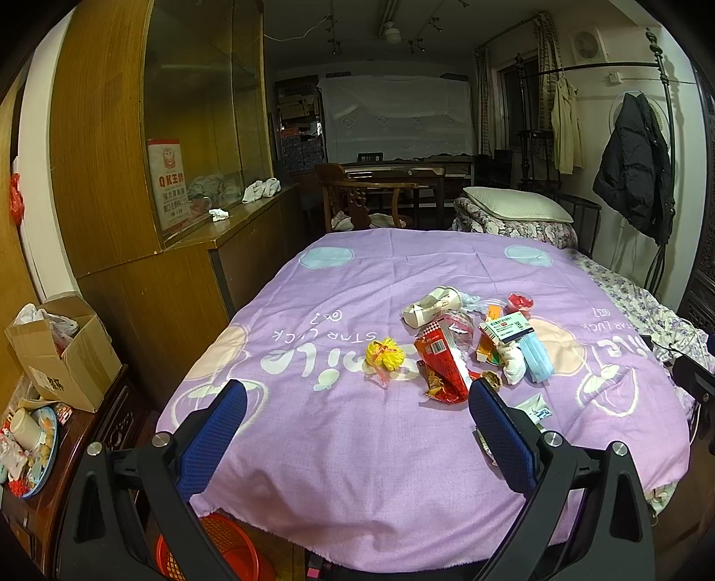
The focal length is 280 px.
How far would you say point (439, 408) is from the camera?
319 mm

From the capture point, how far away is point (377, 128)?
2.911 metres

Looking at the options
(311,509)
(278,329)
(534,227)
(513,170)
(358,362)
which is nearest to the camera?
(311,509)

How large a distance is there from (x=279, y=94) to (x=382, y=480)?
4.012 metres

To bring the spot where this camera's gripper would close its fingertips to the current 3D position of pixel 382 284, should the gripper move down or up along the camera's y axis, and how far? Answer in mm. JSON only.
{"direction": "up", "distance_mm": 78}

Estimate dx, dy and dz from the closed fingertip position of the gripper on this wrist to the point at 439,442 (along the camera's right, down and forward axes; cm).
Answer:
(9.2, 12.5, 14.7)

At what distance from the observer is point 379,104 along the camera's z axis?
276.7 cm

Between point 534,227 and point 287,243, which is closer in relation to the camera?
point 287,243

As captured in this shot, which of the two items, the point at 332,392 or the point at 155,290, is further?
the point at 155,290

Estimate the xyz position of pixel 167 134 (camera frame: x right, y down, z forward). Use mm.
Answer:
(-500, -442, 486)

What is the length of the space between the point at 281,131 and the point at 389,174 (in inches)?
86.08

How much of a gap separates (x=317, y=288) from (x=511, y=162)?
288.0 cm

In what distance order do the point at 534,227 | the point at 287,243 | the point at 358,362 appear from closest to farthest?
the point at 358,362 < the point at 287,243 < the point at 534,227

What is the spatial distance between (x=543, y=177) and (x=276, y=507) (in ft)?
8.666

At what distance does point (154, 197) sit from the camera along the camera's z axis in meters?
0.465

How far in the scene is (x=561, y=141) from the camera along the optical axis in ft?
3.812

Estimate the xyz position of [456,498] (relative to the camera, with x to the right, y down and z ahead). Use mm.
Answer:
(101, 200, 216)

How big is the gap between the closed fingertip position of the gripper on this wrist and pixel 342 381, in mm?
254

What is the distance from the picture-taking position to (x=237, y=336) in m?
0.475

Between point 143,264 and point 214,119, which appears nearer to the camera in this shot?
point 143,264

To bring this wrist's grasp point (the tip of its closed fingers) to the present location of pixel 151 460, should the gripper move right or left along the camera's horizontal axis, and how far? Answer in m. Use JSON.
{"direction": "left", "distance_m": 0.058}

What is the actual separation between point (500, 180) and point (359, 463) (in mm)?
3335

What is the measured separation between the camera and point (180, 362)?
63.5cm

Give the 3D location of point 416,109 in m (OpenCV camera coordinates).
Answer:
(0.731, -2.447, 2.779)

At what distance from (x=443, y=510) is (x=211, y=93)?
1.239 meters

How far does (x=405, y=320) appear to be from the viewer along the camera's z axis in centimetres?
47.4

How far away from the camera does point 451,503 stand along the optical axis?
0.700 ft
